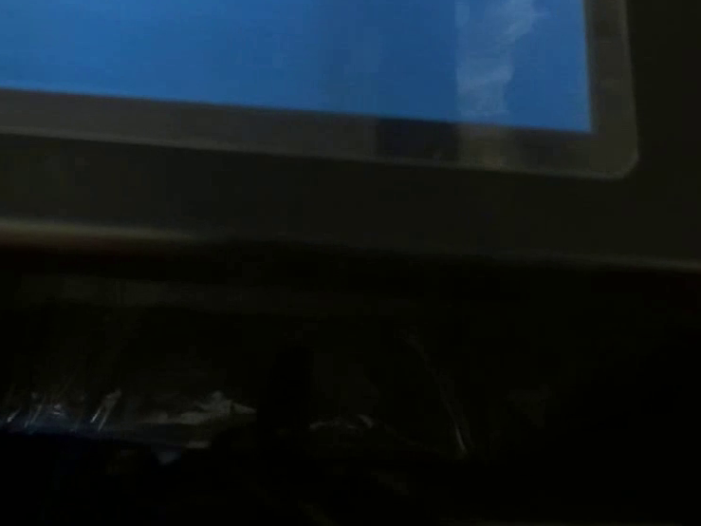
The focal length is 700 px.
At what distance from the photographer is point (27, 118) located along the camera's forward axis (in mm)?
116

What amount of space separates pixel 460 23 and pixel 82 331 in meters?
0.441

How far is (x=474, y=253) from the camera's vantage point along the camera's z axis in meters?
0.108

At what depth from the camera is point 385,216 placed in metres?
0.110

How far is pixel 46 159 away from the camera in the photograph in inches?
4.47

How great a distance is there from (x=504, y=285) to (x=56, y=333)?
0.451 meters

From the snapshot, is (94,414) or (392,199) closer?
(392,199)

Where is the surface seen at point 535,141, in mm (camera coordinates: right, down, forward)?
(30, -20, 114)

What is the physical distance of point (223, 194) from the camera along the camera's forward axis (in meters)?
0.111

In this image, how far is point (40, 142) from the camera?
0.114 m

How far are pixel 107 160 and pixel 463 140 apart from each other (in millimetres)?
58

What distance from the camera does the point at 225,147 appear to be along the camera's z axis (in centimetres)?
11.4

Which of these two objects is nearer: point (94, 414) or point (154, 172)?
point (154, 172)

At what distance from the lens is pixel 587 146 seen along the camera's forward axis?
114mm

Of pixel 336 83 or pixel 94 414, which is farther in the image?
pixel 94 414

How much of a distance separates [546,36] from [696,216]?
40 millimetres

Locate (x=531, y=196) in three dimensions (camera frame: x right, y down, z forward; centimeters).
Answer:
(2.9, -1.1, 11.1)

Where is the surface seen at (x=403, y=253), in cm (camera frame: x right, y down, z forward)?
(0.8, -0.1, 10.8)

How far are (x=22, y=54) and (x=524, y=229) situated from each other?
3.51 inches

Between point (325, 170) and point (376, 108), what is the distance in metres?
0.014

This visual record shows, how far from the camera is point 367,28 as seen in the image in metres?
0.123
